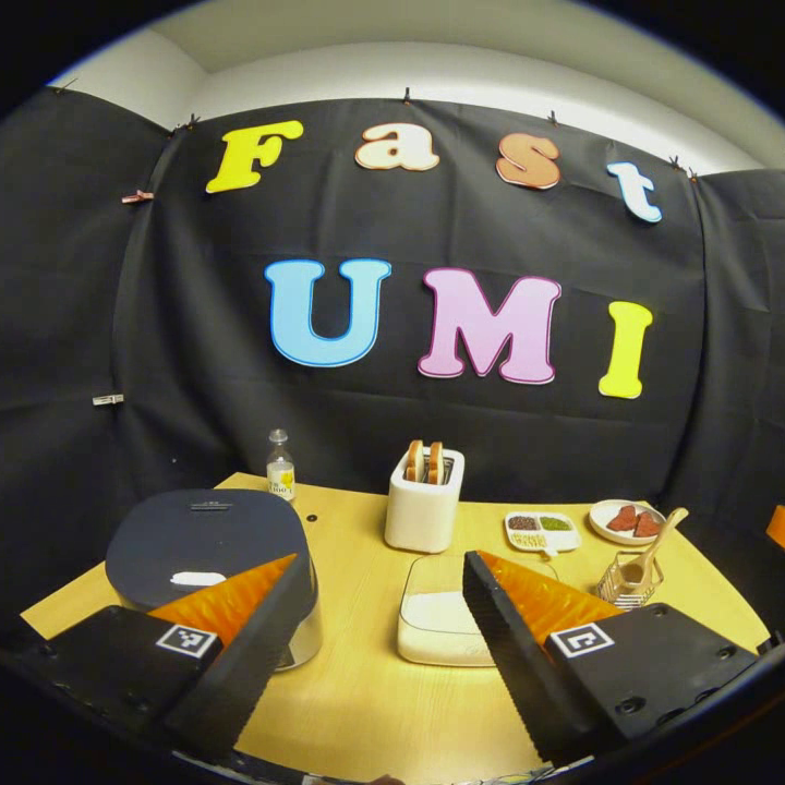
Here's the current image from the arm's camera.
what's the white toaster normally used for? It's used for browning slices of bread.
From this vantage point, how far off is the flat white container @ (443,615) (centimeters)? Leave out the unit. 38.6
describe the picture A two-jawed gripper faces a wooden table with kitchen appliances and food on it, in front of a black cloth with colourful letters spelling "Fast UMI".
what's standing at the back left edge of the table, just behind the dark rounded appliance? It's a small clear bottle with a label on it.
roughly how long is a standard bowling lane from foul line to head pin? About 18 m (60 ft)
